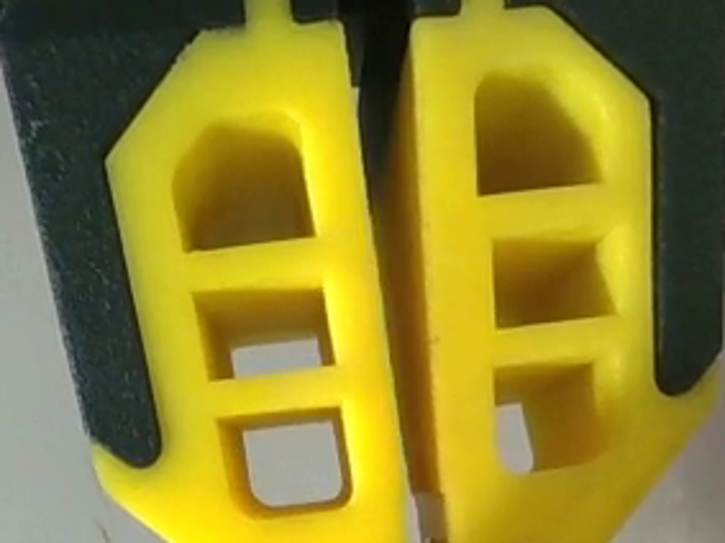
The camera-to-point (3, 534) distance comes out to 28.2 cm.
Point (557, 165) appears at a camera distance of 9.1 cm.
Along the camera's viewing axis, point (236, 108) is 8.1 cm out.
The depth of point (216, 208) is 9.0 cm.
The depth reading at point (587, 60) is 8.3 cm.
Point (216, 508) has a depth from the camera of 8.3 cm.
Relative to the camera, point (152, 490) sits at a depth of 8.3 cm.
